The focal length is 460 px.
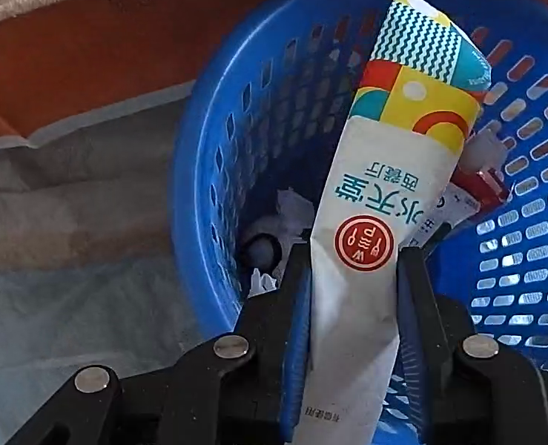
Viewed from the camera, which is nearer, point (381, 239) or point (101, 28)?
point (381, 239)

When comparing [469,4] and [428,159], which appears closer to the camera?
[428,159]

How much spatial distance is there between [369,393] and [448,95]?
0.288 ft

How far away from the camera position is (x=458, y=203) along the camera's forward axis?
31.4 cm

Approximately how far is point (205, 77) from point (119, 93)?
0.395 feet

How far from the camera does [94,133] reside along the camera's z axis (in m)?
0.422

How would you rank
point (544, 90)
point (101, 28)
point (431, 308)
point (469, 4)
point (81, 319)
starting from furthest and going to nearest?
point (81, 319) > point (544, 90) > point (469, 4) > point (101, 28) > point (431, 308)

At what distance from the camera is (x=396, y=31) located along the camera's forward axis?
0.435 feet

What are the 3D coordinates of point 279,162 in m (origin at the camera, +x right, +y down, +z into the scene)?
(0.005, -0.049, 0.373)

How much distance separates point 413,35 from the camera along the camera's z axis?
13.1cm

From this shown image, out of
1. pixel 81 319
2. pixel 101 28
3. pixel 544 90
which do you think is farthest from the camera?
pixel 81 319

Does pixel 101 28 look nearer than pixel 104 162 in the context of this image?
Yes

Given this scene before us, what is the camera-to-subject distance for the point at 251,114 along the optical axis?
0.243 metres

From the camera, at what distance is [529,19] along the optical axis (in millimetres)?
208

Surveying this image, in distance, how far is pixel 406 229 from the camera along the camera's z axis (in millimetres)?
114

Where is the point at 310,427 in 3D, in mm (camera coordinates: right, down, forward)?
(7, 51, 104)

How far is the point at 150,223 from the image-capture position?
418mm

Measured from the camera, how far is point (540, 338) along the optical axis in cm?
23.9

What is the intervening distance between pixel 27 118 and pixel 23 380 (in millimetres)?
261

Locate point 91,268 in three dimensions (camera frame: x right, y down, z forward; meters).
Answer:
(-0.171, 0.047, 0.404)

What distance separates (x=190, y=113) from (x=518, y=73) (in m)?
0.204

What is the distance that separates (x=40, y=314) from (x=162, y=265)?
0.436ft
